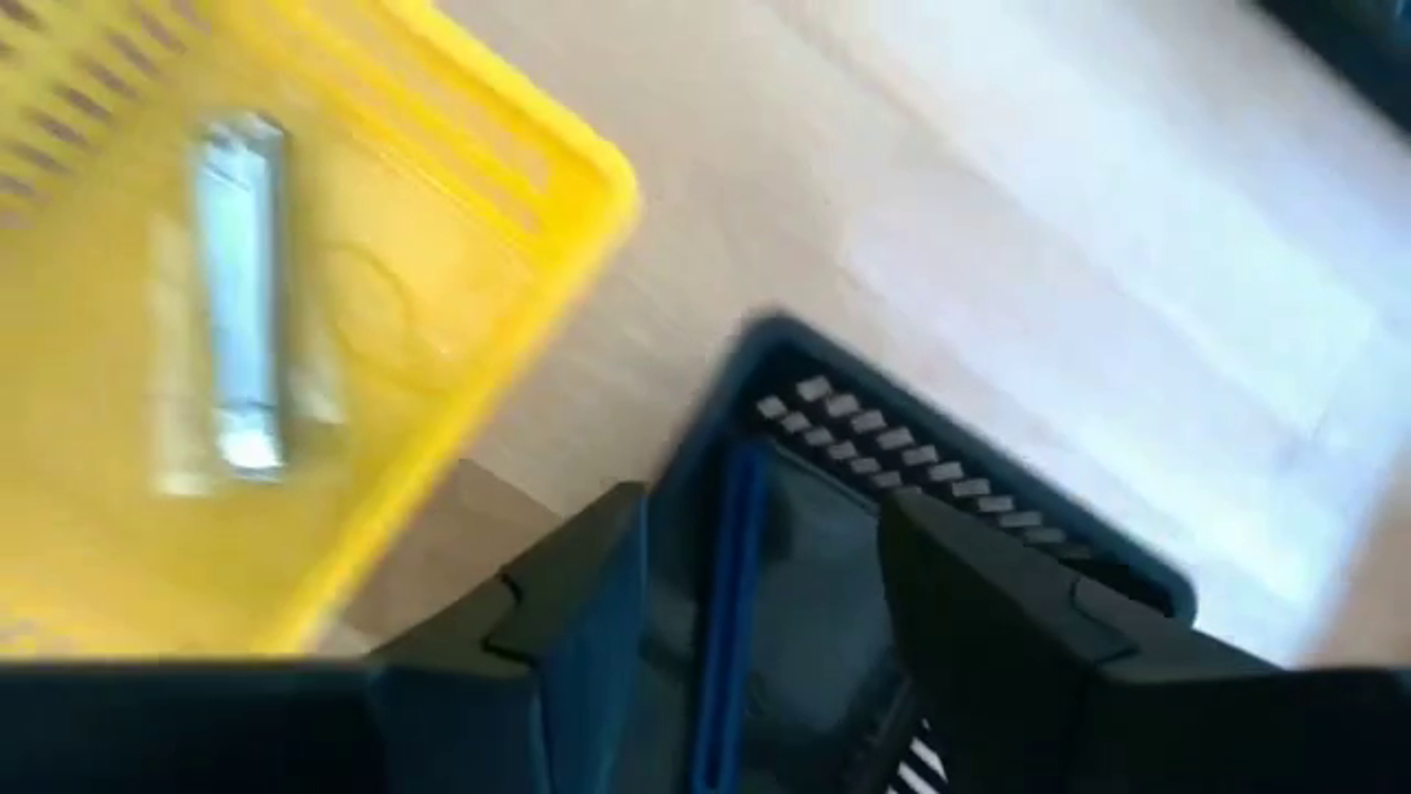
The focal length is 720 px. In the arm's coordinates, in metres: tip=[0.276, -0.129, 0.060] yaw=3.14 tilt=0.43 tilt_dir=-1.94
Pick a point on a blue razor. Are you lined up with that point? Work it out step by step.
Blue razor: at (728, 596)
Where the gripper would land: (700, 480)
Offset right in the image ≈ 0.007 m
Offset up in the image ≈ -0.028 m
Image right, in the arm's axes = (cos(yaw), sin(yaw)) = (cos(3.14), sin(3.14)) = (-1.000, 0.002)
Image up, in the arm's axes = (-sin(yaw), cos(yaw)) = (-0.002, -1.000)
Move = offset right * image right + offset up * image up = 0.007 * (-1.000, 0.002) + (-0.028) * (-0.002, -1.000) = (-0.007, 0.028) m
Goal = tip + move = (0.276, -0.129) + (-0.007, 0.028) = (0.269, -0.101) m
Distance to move = sqrt((-0.007)^2 + 0.028^2) = 0.029 m
Lined up (within 0.02 m)? 0.029 >= 0.02, so no
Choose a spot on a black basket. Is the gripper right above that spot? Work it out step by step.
Black basket: at (823, 570)
Where the gripper would land: (700, 480)
Offset right in the image ≈ 0.031 m
Offset up in the image ≈ -0.023 m
Image right, in the arm's axes = (cos(yaw), sin(yaw)) = (cos(3.14), sin(3.14)) = (-1.000, 0.002)
Image up, in the arm's axes = (-sin(yaw), cos(yaw)) = (-0.002, -1.000)
Move = offset right * image right + offset up * image up = 0.031 * (-1.000, 0.002) + (-0.023) * (-0.002, -1.000) = (-0.031, 0.023) m
Goal = tip + move = (0.276, -0.129) + (-0.031, 0.023) = (0.245, -0.106) m
Distance to move = sqrt((-0.031)^2 + 0.023^2) = 0.039 m
Lined up (within 0.02 m)? 0.039 >= 0.02, so no
